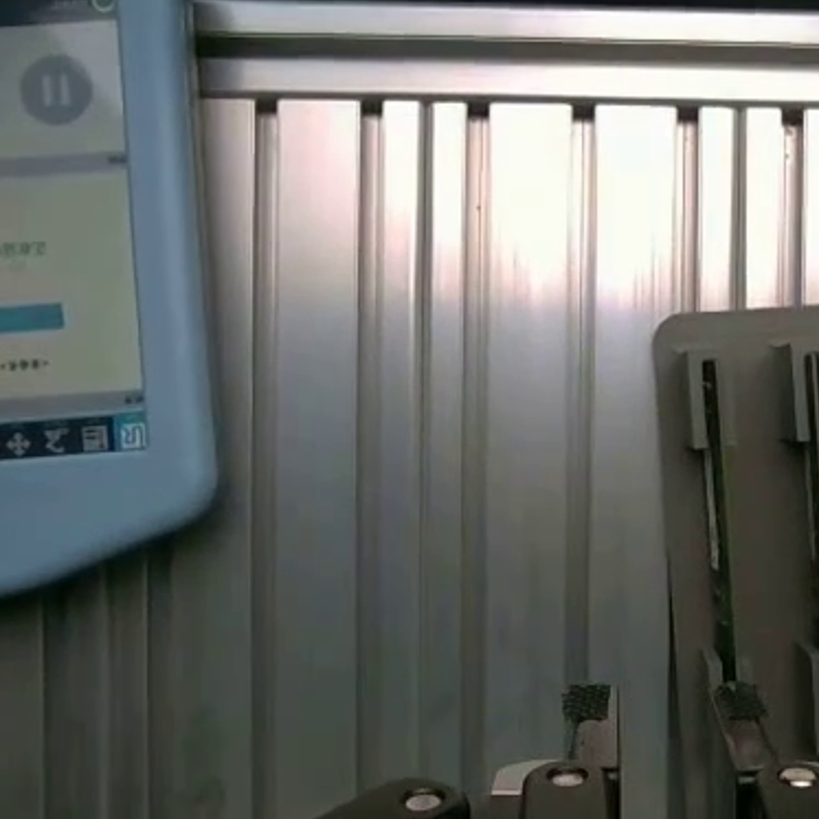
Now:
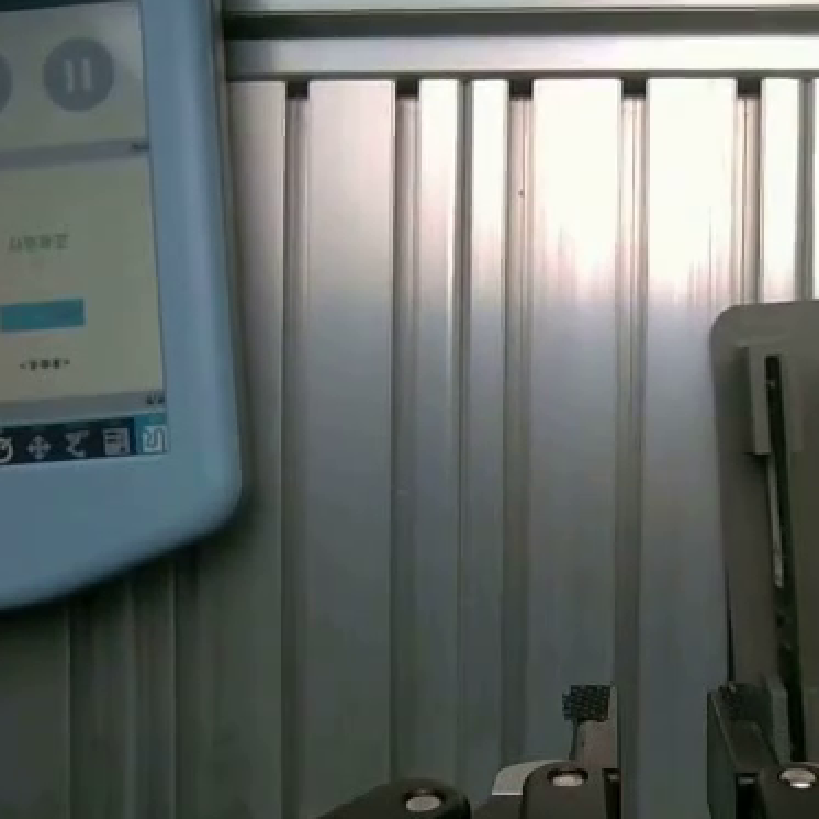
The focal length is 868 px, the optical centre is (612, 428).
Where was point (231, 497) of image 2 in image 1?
[207, 491]
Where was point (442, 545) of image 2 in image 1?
[405, 535]
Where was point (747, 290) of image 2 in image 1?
[686, 300]
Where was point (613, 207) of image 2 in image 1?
[564, 222]
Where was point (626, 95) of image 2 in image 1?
[576, 119]
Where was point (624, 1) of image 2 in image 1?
[574, 32]
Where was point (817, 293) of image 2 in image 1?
[750, 303]
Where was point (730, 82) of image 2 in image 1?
[670, 109]
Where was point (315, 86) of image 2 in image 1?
[283, 104]
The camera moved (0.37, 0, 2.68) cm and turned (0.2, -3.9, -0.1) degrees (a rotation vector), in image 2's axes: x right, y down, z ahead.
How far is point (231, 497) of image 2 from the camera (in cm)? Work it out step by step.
Same point in image 1: (207, 491)
Lens distortion: small
Corrected for the turn = (207, 491) rotated by (-0.2, 3.9, 0.1) degrees = (277, 492)
Shift in x = 277 - 231 = 46 px
Pixels from centre = 277 - 612 = -335 px
Depth = (focal length · move right - pixels from centre · move ahead) / shift = (868 · 0.37 - (-335) · 2.68) / 46 = (321.16 - (-897.8)) / 46 = 1218.96 / 46 = 26.5 cm
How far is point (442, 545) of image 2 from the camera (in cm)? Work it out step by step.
Same point in image 1: (405, 535)
Lens distortion: small
Corrected for the turn = (405, 535) rotated by (-0.2, 3.9, 0.1) degrees = (466, 536)
Shift in x = 466 - 442 = 24 px
Pixels from centre = 466 - 612 = -146 px
Depth = (focal length · move right - pixels from centre · move ahead) / shift = (868 · 0.37 - (-146) · 2.68) / 24 = (321.16 - (-391.28)) / 24 = 712.44 / 24 = 29.7 cm
